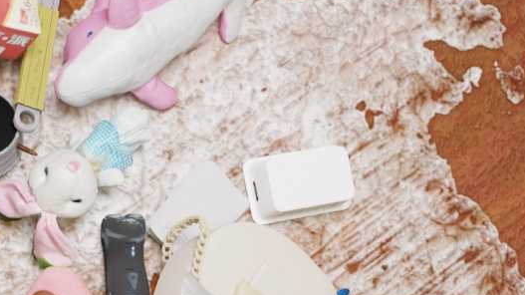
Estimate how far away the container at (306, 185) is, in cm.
109.4
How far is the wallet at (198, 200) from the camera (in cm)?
107.8
